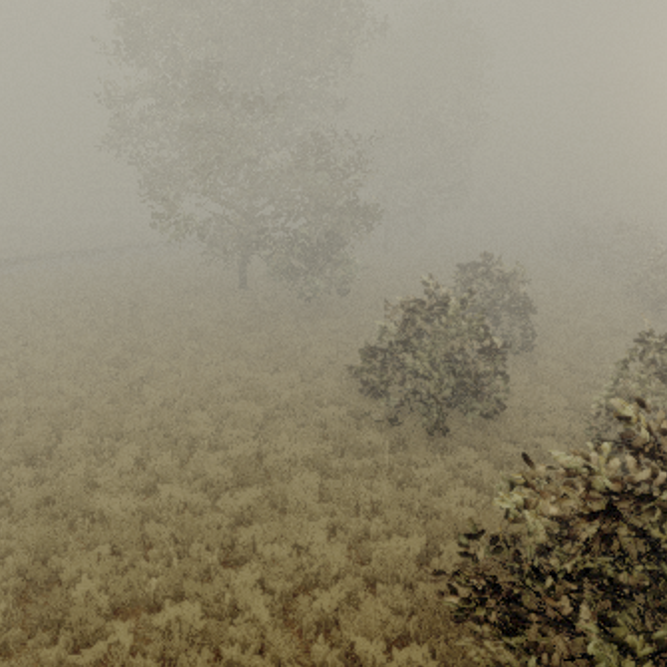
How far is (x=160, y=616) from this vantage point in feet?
27.2

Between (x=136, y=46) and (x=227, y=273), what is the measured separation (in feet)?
50.1

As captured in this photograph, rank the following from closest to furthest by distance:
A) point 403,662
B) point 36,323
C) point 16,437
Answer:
1. point 403,662
2. point 16,437
3. point 36,323

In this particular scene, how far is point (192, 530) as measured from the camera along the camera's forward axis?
11039mm

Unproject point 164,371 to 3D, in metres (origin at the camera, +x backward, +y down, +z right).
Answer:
(-18.45, 1.10, -5.06)

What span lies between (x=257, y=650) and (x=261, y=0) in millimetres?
24757

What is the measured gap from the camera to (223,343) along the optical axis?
70.0 ft

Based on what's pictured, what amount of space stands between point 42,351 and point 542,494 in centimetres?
1903

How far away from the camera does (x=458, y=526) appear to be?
1113cm

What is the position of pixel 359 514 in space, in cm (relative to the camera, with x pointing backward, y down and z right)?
(-1232, 337, 41)

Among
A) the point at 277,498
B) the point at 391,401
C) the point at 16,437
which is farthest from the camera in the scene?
the point at 391,401

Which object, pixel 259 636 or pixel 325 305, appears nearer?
pixel 259 636

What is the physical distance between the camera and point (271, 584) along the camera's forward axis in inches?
378

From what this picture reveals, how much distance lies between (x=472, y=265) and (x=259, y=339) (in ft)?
25.6

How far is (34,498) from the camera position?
1091cm

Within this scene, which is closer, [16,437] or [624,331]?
[16,437]

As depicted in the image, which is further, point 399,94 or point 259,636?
point 399,94

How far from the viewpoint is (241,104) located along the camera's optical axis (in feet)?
75.7

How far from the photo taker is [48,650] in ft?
26.1

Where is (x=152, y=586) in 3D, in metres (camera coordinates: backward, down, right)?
(-9.28, 3.69, -2.69)

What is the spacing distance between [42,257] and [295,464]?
1300 inches
